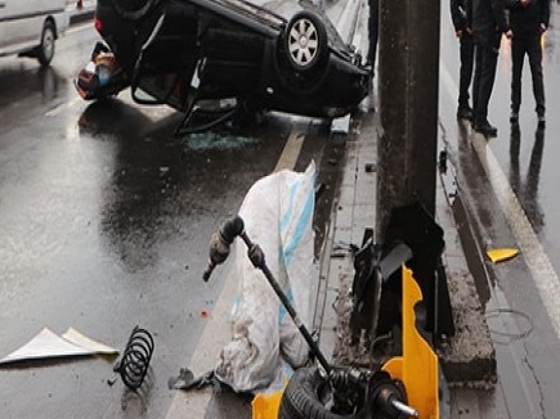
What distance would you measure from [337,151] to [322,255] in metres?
3.58

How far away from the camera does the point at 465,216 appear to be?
764cm

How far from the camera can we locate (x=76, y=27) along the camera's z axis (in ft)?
77.3

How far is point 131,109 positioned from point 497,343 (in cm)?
794

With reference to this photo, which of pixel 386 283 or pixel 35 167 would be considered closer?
pixel 386 283

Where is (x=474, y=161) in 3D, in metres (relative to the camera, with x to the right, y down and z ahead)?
(1.85, -0.46, 9.55)

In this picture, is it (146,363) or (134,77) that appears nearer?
(146,363)

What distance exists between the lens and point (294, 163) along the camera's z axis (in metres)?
9.44

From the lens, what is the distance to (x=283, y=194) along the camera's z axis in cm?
509

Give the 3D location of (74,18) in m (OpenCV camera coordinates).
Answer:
(-5.08, -4.71, 24.64)

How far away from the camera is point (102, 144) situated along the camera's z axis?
1033 cm

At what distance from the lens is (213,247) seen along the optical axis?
168 inches

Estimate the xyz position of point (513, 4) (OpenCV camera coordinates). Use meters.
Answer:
(2.57, -2.26, 10.98)

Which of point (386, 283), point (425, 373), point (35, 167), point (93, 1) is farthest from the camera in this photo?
point (93, 1)

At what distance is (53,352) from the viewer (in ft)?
16.9

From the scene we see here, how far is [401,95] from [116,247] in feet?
9.16

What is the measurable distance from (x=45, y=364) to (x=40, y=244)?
2.07 metres

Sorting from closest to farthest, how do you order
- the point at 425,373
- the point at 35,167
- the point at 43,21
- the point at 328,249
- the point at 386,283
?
the point at 425,373, the point at 386,283, the point at 328,249, the point at 35,167, the point at 43,21

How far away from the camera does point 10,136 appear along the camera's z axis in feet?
35.1

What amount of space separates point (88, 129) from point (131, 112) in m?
1.13

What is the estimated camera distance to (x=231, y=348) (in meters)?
4.70

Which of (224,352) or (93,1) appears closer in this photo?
(224,352)

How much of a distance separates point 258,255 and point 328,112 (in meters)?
6.73
